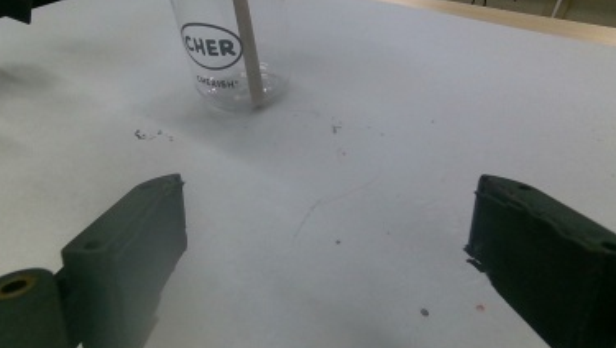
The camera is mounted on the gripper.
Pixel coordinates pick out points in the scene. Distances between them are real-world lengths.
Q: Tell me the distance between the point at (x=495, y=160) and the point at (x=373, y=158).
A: 6.8 centimetres
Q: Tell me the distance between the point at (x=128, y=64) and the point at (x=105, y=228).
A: 29.4 centimetres
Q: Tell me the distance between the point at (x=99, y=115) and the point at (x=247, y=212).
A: 15.4 centimetres
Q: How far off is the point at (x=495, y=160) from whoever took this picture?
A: 20.7 centimetres
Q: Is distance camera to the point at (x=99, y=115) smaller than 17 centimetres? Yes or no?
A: no
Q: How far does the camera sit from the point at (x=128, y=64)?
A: 31.3 centimetres
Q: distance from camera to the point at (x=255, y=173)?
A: 20.5 centimetres
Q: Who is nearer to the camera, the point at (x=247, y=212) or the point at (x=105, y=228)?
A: the point at (x=105, y=228)
